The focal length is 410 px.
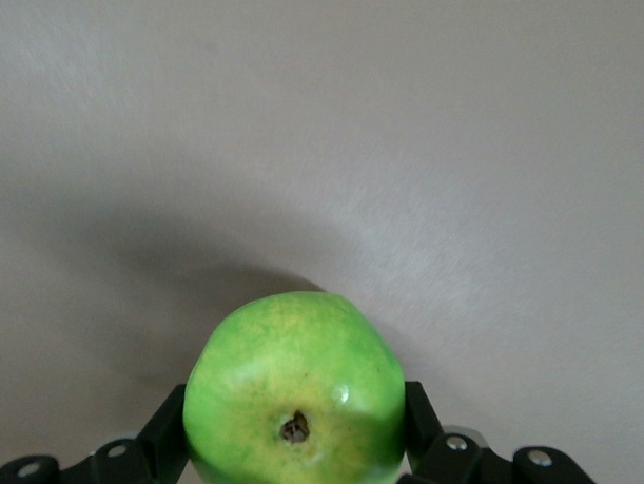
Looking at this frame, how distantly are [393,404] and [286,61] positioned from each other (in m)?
0.156

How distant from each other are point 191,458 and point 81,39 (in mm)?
187

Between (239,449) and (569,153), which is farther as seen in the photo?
(569,153)

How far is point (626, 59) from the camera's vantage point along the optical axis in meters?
0.199

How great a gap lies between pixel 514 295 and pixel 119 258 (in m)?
0.189

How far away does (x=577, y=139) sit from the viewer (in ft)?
0.650

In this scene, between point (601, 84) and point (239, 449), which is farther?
point (601, 84)

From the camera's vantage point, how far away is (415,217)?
19.5cm

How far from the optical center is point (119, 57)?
19.0 centimetres

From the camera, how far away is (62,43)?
0.620ft

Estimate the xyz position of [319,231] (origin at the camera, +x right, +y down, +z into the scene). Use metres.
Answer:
(-0.001, -0.005, 0.193)

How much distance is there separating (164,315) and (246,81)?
11.6cm

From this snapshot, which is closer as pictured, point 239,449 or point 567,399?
point 239,449

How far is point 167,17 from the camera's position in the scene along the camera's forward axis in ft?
0.626

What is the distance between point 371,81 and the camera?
0.638ft

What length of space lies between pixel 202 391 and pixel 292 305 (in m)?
0.036

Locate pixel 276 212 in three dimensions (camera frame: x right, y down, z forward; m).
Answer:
(-0.021, -0.014, 0.192)

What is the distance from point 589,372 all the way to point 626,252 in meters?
0.062

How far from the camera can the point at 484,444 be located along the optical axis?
193 millimetres

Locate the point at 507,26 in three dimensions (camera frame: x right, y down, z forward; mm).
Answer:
(90, -105, 197)

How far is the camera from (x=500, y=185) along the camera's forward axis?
0.197 metres
